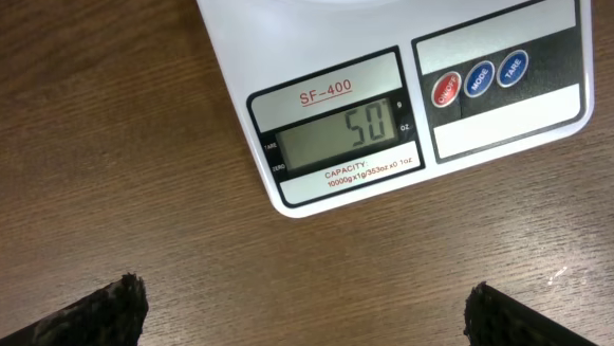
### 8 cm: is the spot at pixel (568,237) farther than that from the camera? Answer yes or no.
Yes

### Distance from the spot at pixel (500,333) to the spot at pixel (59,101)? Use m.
~0.211 m

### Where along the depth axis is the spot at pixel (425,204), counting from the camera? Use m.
~0.178 m

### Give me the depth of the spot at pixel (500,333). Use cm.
~8.2 cm

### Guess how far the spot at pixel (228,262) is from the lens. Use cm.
~18.8 cm

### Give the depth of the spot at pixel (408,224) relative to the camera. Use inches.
~7.1 in

